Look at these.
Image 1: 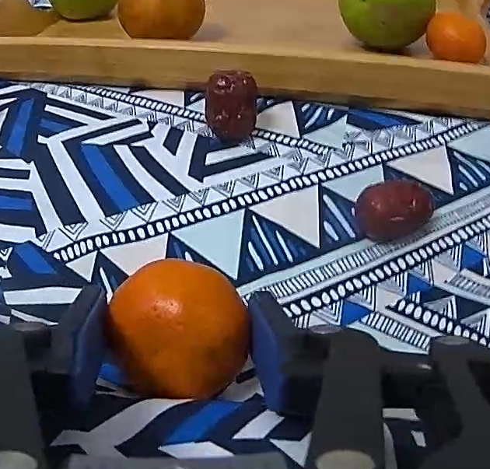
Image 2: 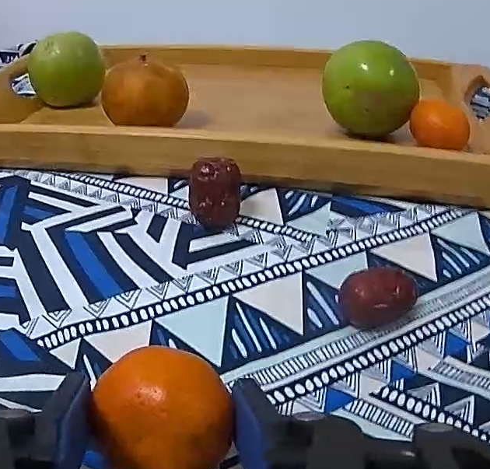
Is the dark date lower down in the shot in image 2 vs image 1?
yes
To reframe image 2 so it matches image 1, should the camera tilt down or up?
down
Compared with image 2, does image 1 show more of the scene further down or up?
down
